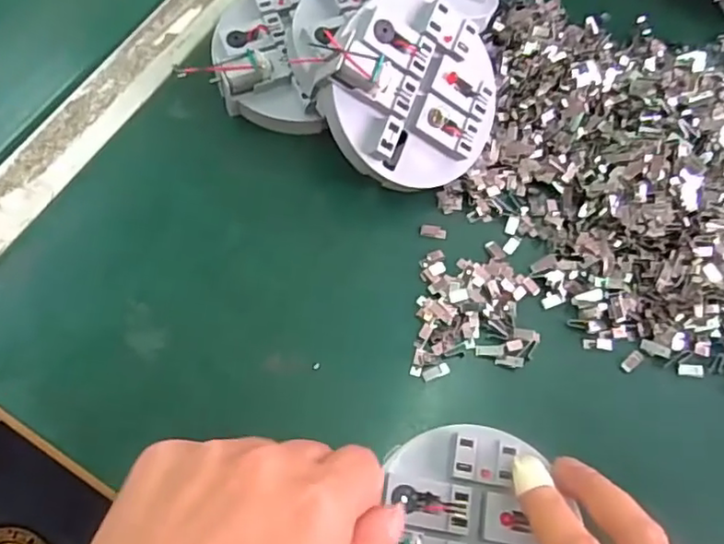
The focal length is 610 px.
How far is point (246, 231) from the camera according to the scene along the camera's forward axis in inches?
13.48

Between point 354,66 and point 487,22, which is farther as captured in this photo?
point 487,22

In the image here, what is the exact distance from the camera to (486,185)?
365 mm

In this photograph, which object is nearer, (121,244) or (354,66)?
(354,66)

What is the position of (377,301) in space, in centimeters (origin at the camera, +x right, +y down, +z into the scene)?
(0.8, 1.6, 33.4)

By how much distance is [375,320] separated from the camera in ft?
1.083

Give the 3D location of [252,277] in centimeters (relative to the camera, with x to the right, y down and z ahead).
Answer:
(-6.0, 0.3, 33.3)

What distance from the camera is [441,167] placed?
0.344 metres

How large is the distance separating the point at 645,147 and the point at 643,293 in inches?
3.36

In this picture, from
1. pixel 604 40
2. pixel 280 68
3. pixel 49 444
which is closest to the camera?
pixel 49 444

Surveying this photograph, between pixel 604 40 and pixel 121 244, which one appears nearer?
pixel 121 244

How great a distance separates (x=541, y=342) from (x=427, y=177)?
10.8cm

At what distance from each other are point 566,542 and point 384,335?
130mm

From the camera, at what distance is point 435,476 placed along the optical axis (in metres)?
0.284

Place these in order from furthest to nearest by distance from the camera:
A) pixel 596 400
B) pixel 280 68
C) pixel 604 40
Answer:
pixel 604 40
pixel 280 68
pixel 596 400

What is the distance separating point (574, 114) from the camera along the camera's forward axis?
37.9 centimetres

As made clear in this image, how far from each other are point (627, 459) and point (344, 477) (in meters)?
0.181

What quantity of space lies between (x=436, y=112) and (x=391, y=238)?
73mm

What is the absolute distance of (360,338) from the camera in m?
0.325

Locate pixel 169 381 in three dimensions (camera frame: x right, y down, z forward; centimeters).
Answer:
(-10.0, 5.7, 31.3)

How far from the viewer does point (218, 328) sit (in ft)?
1.057

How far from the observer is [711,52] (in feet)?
1.404

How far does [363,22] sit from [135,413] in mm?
230
